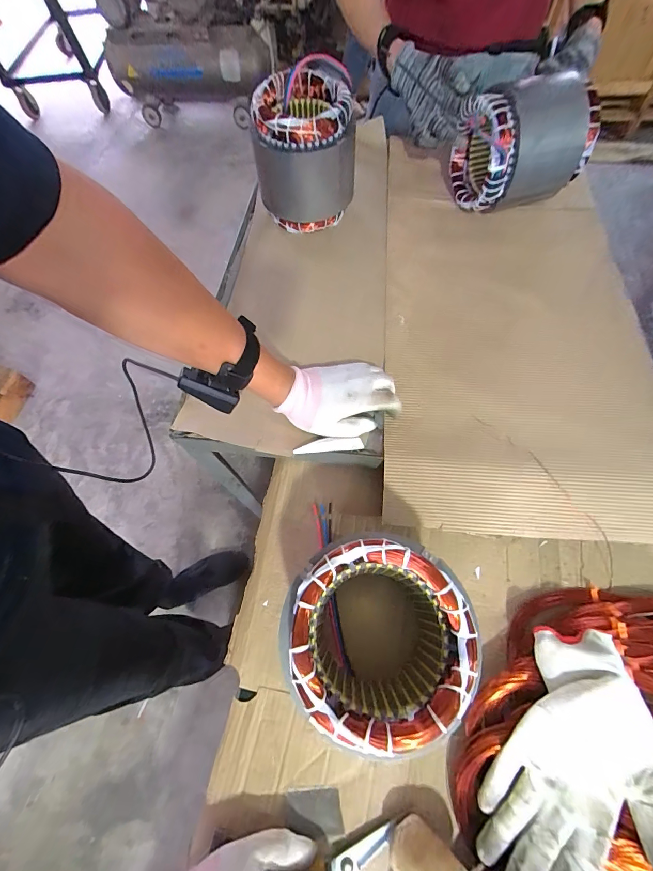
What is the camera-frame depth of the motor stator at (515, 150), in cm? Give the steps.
Opposite edges: (453, 142), (596, 142)
Physical size parallel to the image plane ≈ 22.5 cm
Size in pixels = 596 - 453 = 143 px
Focal length ≈ 360 px
Distance = focal length × physical size / size in pixels = 360 × 22.5 / 143 = 56.6 cm
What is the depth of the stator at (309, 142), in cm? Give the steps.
Opposite edges: (308, 55), (306, 232)
Physical size parallel to the image plane ≈ 27.8 cm
Size in pixels = √((308 - 306)² + (232 - 55)²) = 177 px
Distance = focal length × physical size / size in pixels = 360 × 27.8 / 177 = 56.5 cm
